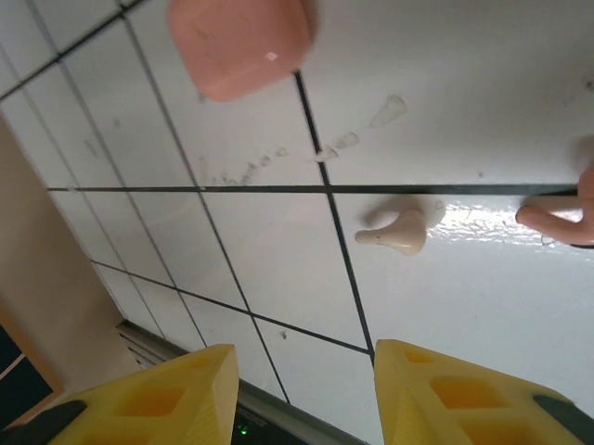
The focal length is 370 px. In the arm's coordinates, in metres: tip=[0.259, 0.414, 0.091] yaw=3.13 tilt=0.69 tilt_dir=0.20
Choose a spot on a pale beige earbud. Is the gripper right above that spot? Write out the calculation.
Pale beige earbud: at (405, 235)
Going straight down, the gripper lands at: (413, 241)
Error right in the image ≈ -0.004 m
Error up in the image ≈ 0.001 m
Image right, in the arm's axes = (cos(yaw), sin(yaw)) = (cos(3.13), sin(3.13)) = (-1.000, 0.012)
Image up, in the arm's axes = (-sin(yaw), cos(yaw)) = (-0.012, -1.000)
Move = error right * image right + error up * image up = -0.004 * (-1.000, 0.012) + 0.001 * (-0.012, -1.000) = (0.004, -0.001) m
Goal = tip + move = (0.259, 0.414) + (0.004, -0.001) = (0.263, 0.413) m
Length of the move = sqrt(0.004^2 + (-0.001)^2) = 0.004 m
Lined up (within 0.02 m)? 0.004 < 0.02, so yes
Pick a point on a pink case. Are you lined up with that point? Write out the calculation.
Pink case: at (238, 45)
Going straight down, the gripper lands at: (413, 241)
Error right in the image ≈ -0.071 m
Error up in the image ≈ 0.061 m
Image right, in the arm's axes = (cos(yaw), sin(yaw)) = (cos(3.13), sin(3.13)) = (-1.000, 0.012)
Image up, in the arm's axes = (-sin(yaw), cos(yaw)) = (-0.012, -1.000)
Move = error right * image right + error up * image up = -0.071 * (-1.000, 0.012) + 0.061 * (-0.012, -1.000) = (0.070, -0.062) m
Goal = tip + move = (0.259, 0.414) + (0.070, -0.062) = (0.329, 0.352) m
Length of the move = sqrt(0.070^2 + (-0.062)^2) = 0.094 m
Lined up (within 0.02 m)? 0.094 >= 0.02, so no
